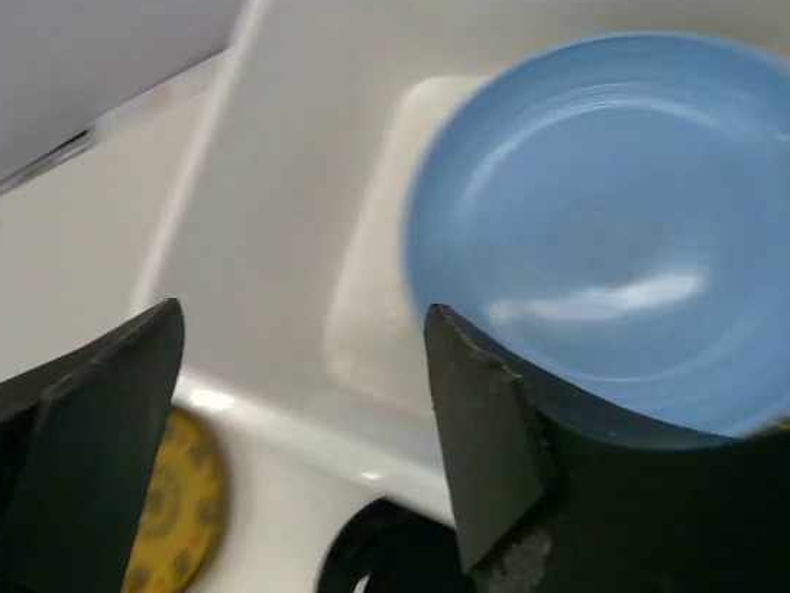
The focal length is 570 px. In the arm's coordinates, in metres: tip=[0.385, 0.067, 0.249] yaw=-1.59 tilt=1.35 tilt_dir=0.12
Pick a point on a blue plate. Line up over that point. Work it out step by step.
Blue plate: pixel (598, 210)
Spot straight below the gripper: (518, 424)
Error right in the image ≈ 0.067 m
Error up in the image ≈ 0.089 m
Image right, in the arm's axes = (cos(yaw), sin(yaw)) = (cos(-1.59), sin(-1.59)) = (-0.019, -1.000)
Image up, in the arm's axes = (-sin(yaw), cos(yaw)) = (1.000, -0.019)
Move = error right × image right + error up × image up = 0.067 × (-0.019, -1.000) + 0.089 × (1.000, -0.019) = (0.088, -0.069) m
New position = tip + move = (0.385, 0.067) + (0.088, -0.069) = (0.473, -0.002) m
Distance to move = √(0.088² + (-0.069)²) = 0.112 m
Already lined up (within 0.02 m)? 0.112 ≥ 0.02, so no
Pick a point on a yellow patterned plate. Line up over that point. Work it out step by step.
Yellow patterned plate: pixel (184, 514)
Spot straight below the gripper: (518, 424)
Error right in the image ≈ -0.250 m
Error up in the image ≈ -0.051 m
Image right, in the arm's axes = (cos(yaw), sin(yaw)) = (cos(-1.59), sin(-1.59)) = (-0.019, -1.000)
Image up, in the arm's axes = (-sin(yaw), cos(yaw)) = (1.000, -0.019)
Move = error right × image right + error up × image up = -0.250 × (-0.019, -1.000) + (-0.051) × (1.000, -0.019) = (-0.046, 0.251) m
New position = tip + move = (0.385, 0.067) + (-0.046, 0.251) = (0.339, 0.318) m
Distance to move = √((-0.046)² + 0.251²) = 0.255 m
Already lined up (within 0.02 m)? 0.255 ≥ 0.02, so no
